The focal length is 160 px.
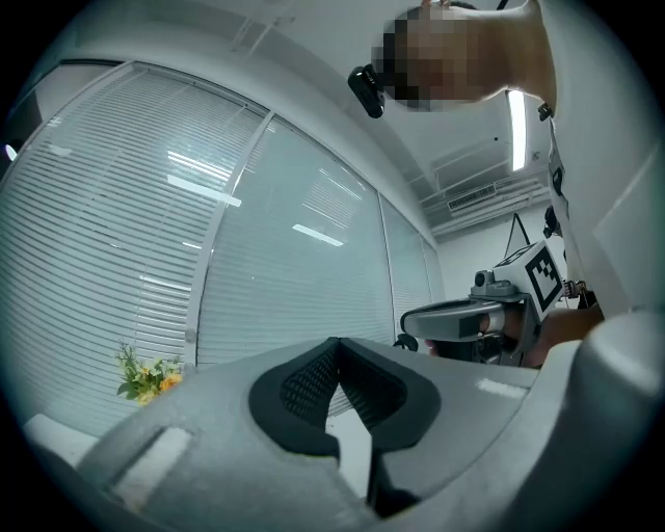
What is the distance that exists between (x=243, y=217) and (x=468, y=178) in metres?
3.39

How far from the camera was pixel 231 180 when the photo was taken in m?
0.52

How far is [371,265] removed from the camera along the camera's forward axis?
1.01m

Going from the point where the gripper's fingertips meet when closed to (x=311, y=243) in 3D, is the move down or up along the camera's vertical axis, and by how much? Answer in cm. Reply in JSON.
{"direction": "up", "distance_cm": 15.4}

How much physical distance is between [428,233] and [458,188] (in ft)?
3.55

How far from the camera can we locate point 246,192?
56.1 cm

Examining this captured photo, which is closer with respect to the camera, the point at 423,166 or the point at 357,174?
the point at 357,174

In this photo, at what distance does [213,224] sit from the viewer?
17.54 inches

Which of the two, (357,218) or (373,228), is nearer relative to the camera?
(357,218)

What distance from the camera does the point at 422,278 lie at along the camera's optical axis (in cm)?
167.1

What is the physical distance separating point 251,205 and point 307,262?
33.4cm

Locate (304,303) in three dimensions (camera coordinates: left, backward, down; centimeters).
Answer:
(11.9, -62.8, 16.0)

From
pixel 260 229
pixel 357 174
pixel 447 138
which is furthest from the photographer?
pixel 447 138

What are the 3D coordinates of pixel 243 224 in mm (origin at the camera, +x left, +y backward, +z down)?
(337, -529, -150)

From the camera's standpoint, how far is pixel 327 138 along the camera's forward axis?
1056 mm

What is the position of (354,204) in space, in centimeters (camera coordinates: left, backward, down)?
(-15.0, -107.1, -43.6)

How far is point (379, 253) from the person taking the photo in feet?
3.69

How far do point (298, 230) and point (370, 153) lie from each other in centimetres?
158.6

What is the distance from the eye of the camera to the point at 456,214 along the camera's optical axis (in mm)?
2262

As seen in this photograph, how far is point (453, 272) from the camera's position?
8.234 ft

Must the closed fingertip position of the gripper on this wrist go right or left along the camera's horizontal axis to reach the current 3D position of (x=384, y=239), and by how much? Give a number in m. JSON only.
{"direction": "right", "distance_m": 0.410}

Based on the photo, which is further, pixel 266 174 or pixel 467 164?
pixel 467 164

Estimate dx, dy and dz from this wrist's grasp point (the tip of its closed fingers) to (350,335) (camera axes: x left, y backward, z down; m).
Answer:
(-0.076, -0.630, 0.296)

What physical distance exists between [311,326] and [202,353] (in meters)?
0.40

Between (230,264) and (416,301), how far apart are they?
1498 mm

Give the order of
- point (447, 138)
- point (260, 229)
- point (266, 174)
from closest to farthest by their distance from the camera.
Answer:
point (260, 229)
point (266, 174)
point (447, 138)

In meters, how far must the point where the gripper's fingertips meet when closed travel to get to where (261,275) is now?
0.51
